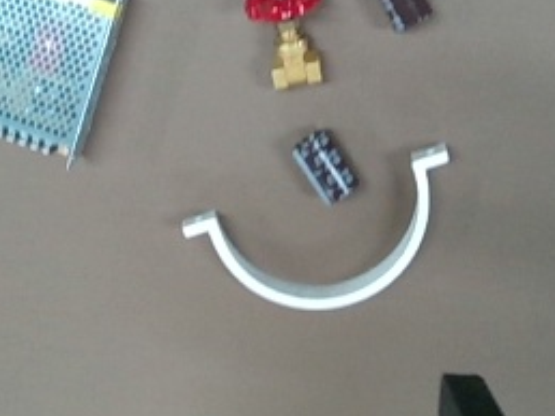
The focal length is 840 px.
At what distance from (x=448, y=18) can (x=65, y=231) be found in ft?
1.080

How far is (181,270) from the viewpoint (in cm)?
65.1

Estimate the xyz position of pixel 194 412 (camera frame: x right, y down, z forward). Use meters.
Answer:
(-0.067, 0.161, 0.688)

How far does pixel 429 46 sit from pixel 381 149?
0.082 meters

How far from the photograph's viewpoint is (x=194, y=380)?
2.230 feet

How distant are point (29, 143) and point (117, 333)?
0.554 ft

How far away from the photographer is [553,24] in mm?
578

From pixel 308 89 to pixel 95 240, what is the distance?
0.664ft

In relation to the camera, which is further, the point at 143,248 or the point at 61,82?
the point at 143,248

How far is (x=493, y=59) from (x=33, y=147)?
34.6 cm

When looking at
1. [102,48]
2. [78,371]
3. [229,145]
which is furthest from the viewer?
[78,371]

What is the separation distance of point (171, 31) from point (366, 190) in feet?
0.608

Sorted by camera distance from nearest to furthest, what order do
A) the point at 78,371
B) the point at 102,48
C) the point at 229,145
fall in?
the point at 102,48, the point at 229,145, the point at 78,371

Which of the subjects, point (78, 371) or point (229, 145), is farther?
point (78, 371)

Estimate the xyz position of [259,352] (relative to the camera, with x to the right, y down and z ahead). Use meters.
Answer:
(-0.015, 0.110, 0.669)

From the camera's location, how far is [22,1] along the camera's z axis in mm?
562

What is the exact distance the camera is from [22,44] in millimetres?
573

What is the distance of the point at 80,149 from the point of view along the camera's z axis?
626 mm

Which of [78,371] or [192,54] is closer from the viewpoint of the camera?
[192,54]

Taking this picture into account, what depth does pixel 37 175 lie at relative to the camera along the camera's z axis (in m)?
0.634

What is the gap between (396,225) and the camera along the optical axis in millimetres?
630

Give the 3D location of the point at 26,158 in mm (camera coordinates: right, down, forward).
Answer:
(-192, -38, 630)

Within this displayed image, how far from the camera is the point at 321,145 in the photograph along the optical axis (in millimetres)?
593
